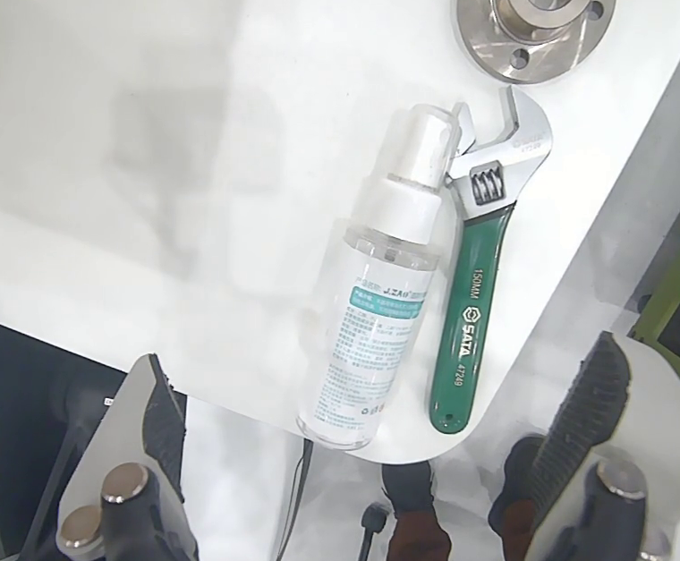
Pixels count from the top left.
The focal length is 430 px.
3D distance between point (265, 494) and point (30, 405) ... 46.9 cm
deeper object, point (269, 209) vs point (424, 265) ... point (269, 209)
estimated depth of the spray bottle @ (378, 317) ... 16.6 cm
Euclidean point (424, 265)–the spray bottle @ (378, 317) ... 2.7 cm
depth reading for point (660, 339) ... 66.3 cm
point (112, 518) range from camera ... 7.3 cm
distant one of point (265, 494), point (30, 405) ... point (265, 494)
